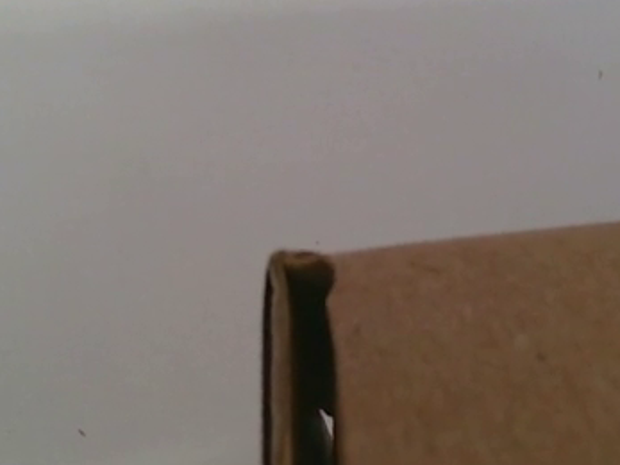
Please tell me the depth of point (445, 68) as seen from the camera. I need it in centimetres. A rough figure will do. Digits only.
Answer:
31
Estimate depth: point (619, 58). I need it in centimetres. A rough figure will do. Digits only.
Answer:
35
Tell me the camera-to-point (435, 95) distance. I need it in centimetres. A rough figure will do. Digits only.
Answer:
30
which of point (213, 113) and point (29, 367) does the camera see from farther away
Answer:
point (213, 113)
